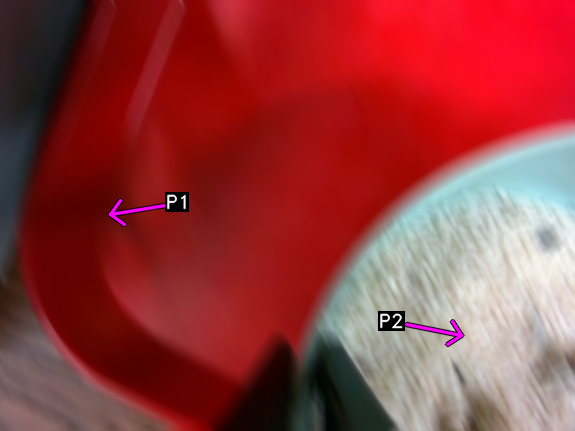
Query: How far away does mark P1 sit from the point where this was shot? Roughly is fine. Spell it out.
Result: thirteen centimetres
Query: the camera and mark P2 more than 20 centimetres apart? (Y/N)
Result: N
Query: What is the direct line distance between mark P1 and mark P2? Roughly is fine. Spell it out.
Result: twelve centimetres
